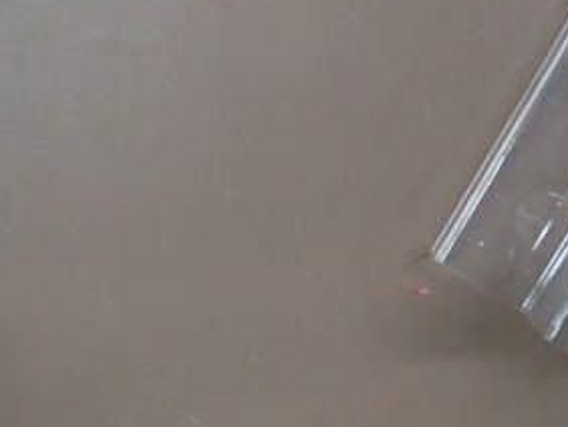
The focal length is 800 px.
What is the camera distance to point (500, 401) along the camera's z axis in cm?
62.7

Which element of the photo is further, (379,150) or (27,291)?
(27,291)

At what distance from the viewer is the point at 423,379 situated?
0.630 metres

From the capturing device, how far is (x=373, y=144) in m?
0.606

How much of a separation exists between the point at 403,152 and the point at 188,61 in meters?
0.177

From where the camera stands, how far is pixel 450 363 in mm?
626

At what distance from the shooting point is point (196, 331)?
64.3cm

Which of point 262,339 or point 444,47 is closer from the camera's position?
point 444,47

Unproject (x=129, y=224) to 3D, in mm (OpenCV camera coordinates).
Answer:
(-119, 8, 634)

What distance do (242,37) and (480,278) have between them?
259 mm

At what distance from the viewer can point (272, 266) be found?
0.629m

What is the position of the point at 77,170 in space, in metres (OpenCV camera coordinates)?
(-0.158, -0.034, 0.631)

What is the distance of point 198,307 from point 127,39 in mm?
213

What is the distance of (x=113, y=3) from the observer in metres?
0.606

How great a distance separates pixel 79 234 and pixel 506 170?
33.4cm

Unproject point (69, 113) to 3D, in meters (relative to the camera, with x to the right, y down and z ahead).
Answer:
(-0.163, -0.076, 0.625)

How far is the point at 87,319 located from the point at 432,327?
0.893 feet

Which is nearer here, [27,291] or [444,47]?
[444,47]

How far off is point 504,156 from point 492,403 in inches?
7.83

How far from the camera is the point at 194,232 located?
63.1 centimetres

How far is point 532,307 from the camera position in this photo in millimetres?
598
